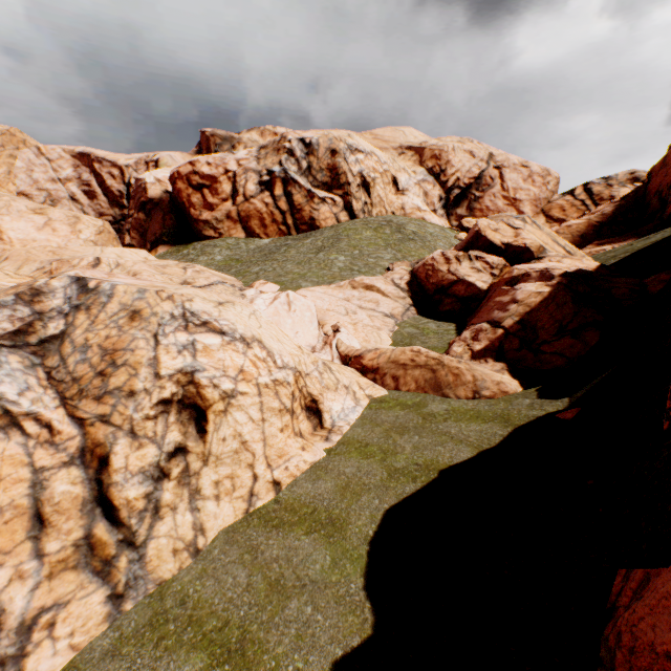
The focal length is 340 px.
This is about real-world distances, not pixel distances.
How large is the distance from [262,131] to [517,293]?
65.9 meters

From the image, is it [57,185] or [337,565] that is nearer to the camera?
[337,565]

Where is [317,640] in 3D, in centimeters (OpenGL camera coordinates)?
(-34, -567, -625)

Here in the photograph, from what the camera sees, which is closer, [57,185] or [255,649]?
[255,649]

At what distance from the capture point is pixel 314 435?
12.2 m

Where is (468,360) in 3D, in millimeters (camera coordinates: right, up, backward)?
(6306, -1172, -15953)

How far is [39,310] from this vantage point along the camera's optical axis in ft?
30.2

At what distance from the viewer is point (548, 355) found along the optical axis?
1428 cm

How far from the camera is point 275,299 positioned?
17.2 m

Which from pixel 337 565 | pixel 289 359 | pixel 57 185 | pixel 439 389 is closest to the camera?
pixel 337 565

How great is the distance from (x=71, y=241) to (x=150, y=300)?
35582 millimetres

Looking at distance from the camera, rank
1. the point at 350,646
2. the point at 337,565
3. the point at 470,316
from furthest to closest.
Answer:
the point at 470,316 → the point at 337,565 → the point at 350,646

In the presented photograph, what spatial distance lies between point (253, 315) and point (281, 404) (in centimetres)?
379

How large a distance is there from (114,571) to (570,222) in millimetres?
46549

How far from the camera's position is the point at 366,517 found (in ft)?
28.5

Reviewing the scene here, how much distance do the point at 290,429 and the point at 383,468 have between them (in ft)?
10.5

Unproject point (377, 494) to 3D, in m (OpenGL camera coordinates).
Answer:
(1.18, -4.43, -9.35)

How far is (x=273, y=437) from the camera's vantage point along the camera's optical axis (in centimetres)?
1042

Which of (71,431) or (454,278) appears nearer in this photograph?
(71,431)

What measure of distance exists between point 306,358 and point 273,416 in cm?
311

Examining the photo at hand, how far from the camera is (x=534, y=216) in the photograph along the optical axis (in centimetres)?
6309

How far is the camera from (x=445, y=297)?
2339cm

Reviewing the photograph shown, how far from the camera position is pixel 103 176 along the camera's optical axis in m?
60.5
